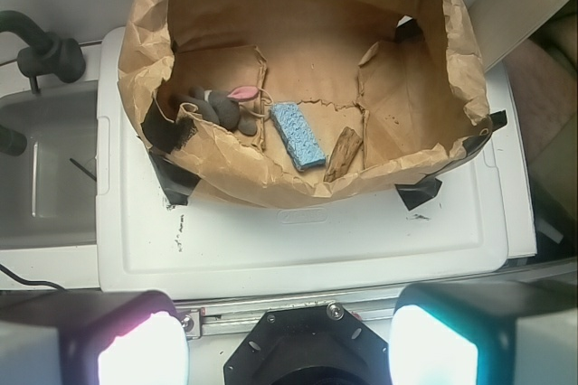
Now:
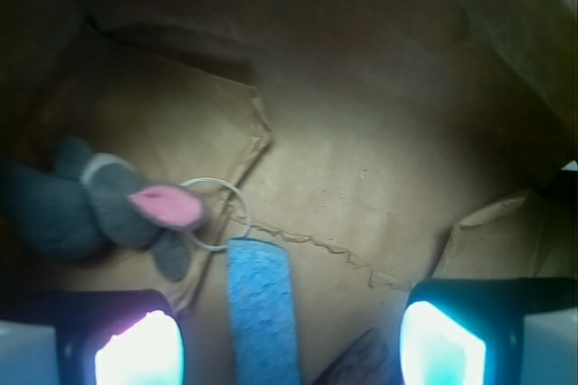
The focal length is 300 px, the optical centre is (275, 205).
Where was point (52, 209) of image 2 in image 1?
[201, 109]
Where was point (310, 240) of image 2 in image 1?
[302, 102]
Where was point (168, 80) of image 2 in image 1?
[211, 60]
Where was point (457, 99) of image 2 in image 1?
[337, 18]
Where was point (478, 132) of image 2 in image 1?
[353, 28]
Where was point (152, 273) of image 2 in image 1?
[242, 136]
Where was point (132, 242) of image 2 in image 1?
[231, 121]
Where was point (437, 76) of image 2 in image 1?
[324, 11]
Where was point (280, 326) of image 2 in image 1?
[304, 128]
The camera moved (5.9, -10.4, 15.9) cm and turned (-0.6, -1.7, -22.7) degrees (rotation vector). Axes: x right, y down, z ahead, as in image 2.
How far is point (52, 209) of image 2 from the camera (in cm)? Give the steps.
Same point in image 1: (201, 109)
Lens distortion: too large to triangulate
Depth by eye ~ 9.9 cm
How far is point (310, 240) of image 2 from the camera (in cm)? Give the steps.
Same point in image 1: (302, 102)
Lens distortion: small
Corrected for the turn = (302, 102) rotated by (0.6, 1.7, 22.7) degrees = (350, 118)
Shift in y = 118 - 240 = -122 px
Pixels from centre = 118 - 205 = -87 px
Depth = (focal length * move down - pixels from centre * move ahead) / shift = (300 * (-10.4) - (-87) * 15.9) / (-122) = (-3120 - (-1383.3)) / (-122) = -1736.7 / (-122) = 14.2 cm
